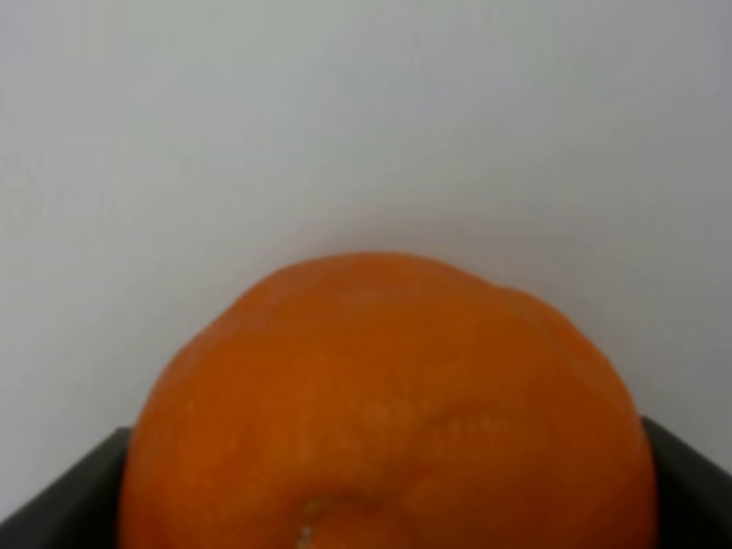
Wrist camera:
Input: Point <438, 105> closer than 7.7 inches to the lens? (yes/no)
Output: yes
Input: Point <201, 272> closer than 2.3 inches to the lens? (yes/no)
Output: no
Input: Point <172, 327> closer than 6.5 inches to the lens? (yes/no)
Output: yes
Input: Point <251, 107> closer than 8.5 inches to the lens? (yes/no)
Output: yes
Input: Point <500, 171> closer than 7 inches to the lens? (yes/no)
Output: yes
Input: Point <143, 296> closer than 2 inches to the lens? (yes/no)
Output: no
